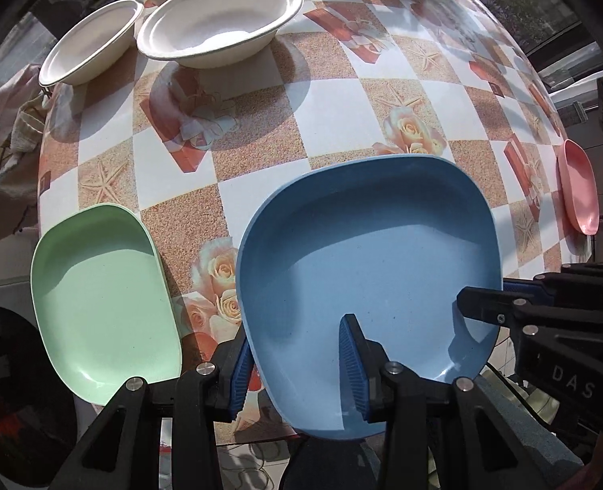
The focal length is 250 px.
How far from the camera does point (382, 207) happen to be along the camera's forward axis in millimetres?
124

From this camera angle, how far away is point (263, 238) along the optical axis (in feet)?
0.35

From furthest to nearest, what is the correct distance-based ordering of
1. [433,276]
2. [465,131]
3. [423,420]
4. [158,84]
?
[465,131] > [158,84] > [433,276] > [423,420]

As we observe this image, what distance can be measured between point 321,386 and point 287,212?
0.292 feet

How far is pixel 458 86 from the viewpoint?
223 millimetres

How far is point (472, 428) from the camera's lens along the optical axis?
1.54 inches

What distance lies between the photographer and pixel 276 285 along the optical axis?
11.4 cm

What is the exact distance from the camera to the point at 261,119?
0.670 feet

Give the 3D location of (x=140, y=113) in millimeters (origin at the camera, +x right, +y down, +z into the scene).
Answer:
(-167, -141, 192)

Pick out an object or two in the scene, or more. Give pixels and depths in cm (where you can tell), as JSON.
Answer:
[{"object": "pink plate", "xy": [579, 192]}, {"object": "crumpled cloth", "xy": [13, 118]}, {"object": "green plate", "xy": [101, 299]}, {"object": "blue plate", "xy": [368, 262], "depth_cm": 12.6}, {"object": "checkered tablecloth", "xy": [337, 105], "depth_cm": 21.1}]

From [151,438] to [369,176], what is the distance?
13.4 cm

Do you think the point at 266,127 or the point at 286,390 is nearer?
the point at 286,390

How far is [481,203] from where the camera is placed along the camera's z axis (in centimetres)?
11.6

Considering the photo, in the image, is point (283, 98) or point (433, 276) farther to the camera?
point (283, 98)

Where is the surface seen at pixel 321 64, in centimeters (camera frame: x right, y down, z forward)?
(2.2, -19.0, 20.8)

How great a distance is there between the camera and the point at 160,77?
192 millimetres

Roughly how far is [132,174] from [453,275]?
10.99 inches

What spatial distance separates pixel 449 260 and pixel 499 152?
0.773 ft
